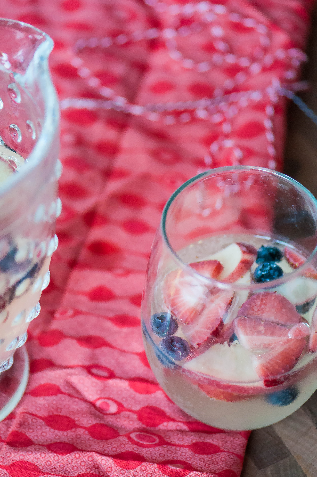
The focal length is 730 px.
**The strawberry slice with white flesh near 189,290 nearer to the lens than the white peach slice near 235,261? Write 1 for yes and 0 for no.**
1

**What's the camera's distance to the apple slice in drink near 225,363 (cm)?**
35.0

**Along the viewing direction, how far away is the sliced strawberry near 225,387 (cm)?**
34.9

